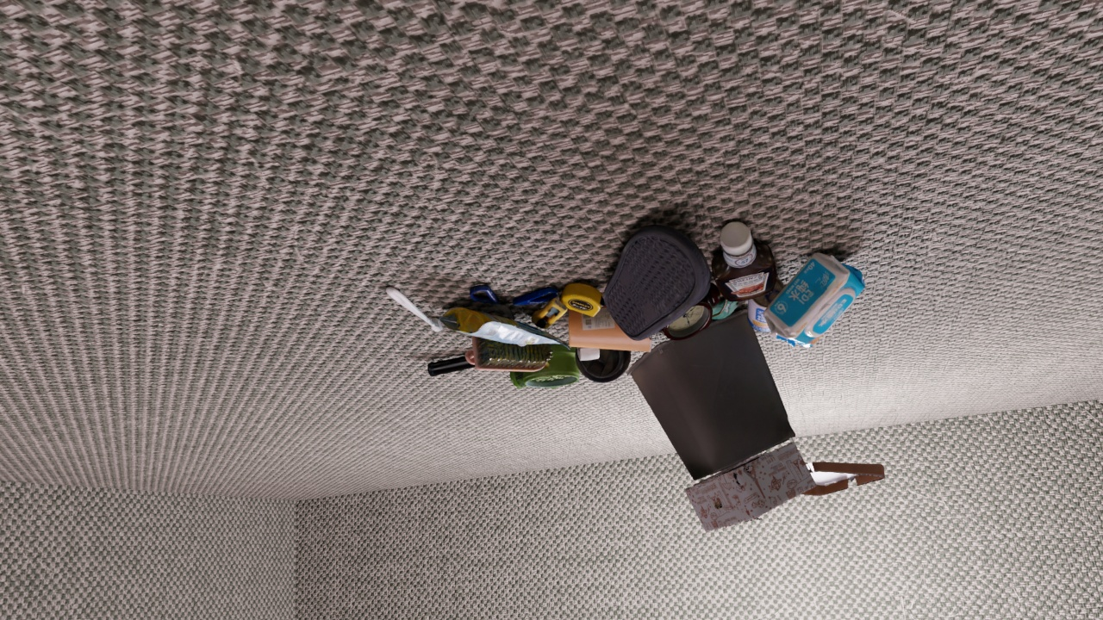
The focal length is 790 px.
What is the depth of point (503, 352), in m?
1.272
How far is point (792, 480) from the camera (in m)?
1.205
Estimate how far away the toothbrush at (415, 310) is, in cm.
111.8
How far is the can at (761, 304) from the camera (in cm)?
117.6
